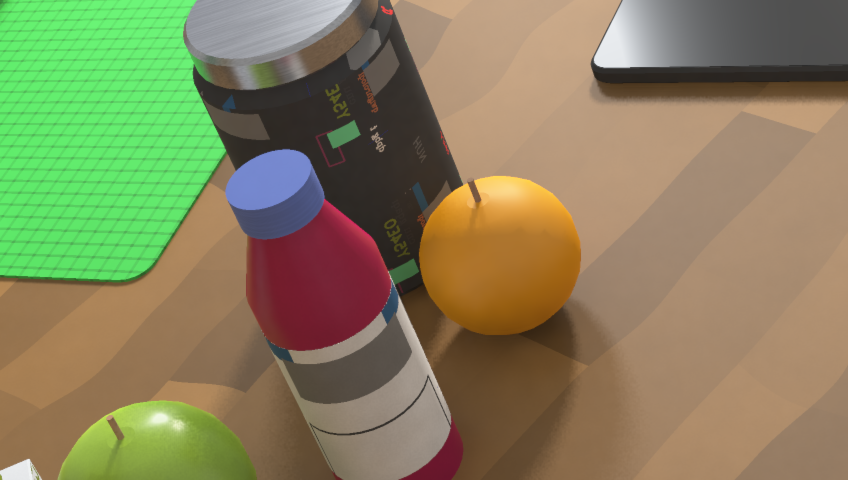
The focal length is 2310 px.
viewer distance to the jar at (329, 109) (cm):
85
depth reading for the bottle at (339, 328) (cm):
77
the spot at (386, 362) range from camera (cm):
79
